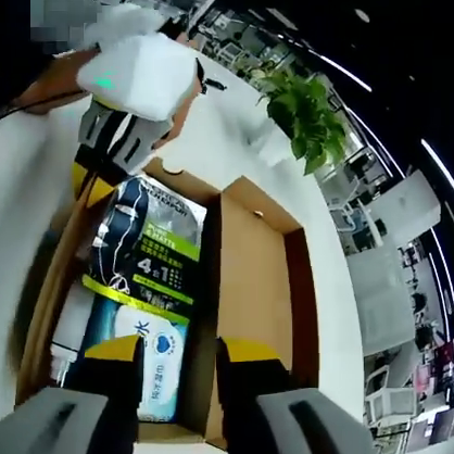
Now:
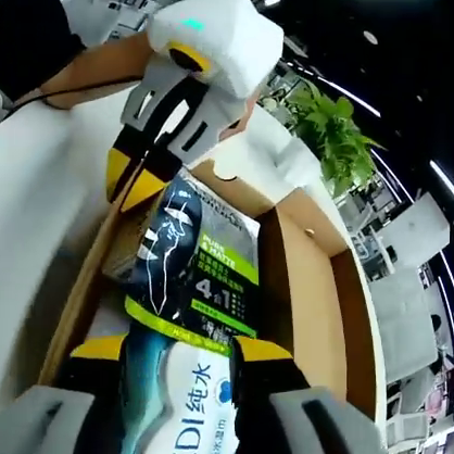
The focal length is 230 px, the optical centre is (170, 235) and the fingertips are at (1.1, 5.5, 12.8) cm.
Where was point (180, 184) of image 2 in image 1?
[131, 182]
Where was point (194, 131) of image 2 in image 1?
[132, 146]
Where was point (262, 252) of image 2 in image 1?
[207, 233]
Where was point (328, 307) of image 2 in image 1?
[271, 281]
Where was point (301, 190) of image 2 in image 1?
[247, 177]
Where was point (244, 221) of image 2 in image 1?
[191, 207]
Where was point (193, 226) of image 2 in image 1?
[139, 217]
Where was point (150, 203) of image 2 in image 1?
[107, 200]
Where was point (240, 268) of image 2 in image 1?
[181, 248]
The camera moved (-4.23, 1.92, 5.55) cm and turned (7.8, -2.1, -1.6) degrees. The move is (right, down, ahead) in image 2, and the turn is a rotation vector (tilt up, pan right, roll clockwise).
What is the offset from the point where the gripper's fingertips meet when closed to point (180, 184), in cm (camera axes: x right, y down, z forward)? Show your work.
Same point in image 1: (131, 182)
Lens distortion: small
Corrected for the turn = (131, 182) rotated by (-7.8, 2.1, 1.6) degrees = (141, 213)
Disparity in x = 141 - 180 = -39 px
Pixels from centre = 141 - 170 = -29 px
Depth = (focal length · move right - pixels from centre · move ahead) / disparity = (230 · (-4.23) - (-29) · 5.55) / (-39) = (-972.9 - (-160.95)) / (-39) = -811.95 / (-39) = 20.8 cm
Right of the camera ≈ 1.0 cm
Down from the camera ≈ -4.8 cm
From the fingertips = (right, down, depth) - fingertips = (1.0, -4.8, 20.8) - (1.1, 5.5, 12.8) = (-0.1, -10.3, 8.0) cm
Would closing now pinch that exact spot? no
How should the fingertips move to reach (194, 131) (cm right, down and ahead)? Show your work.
Same point in image 1: (132, 146)
Lens distortion: too large to triangulate
Depth ≈ 15.6 cm
Right of the camera ≈ 1.8 cm
Down from the camera ≈ -7.7 cm
From the fingertips = (right, down, depth) - fingertips = (1.8, -7.7, 15.6) - (1.1, 5.5, 12.8) = (0.7, -13.2, 2.8) cm
Would closing now pinch that exact spot? no
